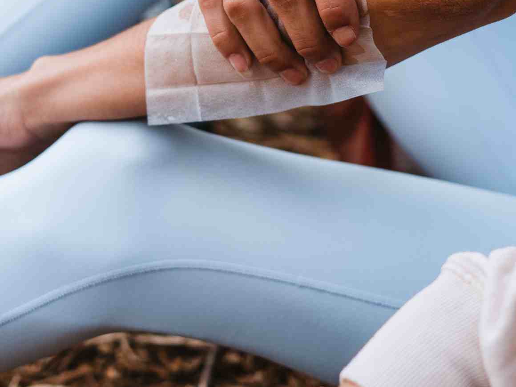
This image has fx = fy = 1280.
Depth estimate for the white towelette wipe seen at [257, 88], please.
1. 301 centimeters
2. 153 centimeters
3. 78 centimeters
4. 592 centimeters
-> 3
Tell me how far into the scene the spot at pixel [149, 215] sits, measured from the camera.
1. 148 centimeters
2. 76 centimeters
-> 2
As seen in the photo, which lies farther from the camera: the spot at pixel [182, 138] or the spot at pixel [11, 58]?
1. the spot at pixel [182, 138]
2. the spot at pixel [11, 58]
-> 2
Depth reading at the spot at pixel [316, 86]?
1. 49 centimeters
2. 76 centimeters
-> 2
